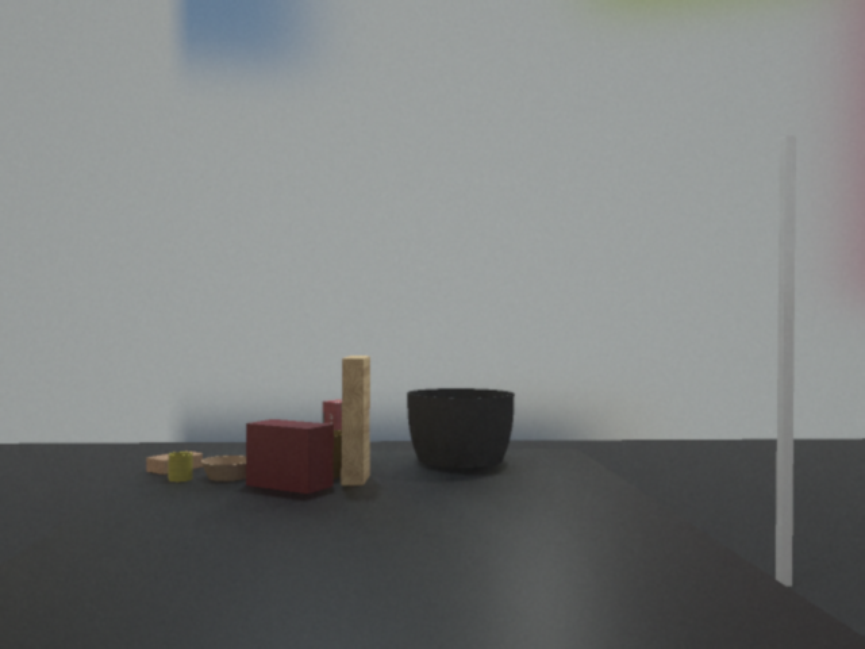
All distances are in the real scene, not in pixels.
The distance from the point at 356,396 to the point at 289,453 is 11.5 cm.
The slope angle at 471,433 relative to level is 82 deg.
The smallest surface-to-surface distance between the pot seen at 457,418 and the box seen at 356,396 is 10.3 cm.
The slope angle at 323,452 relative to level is 90 deg.
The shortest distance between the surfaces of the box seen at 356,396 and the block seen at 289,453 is 1.2 cm.
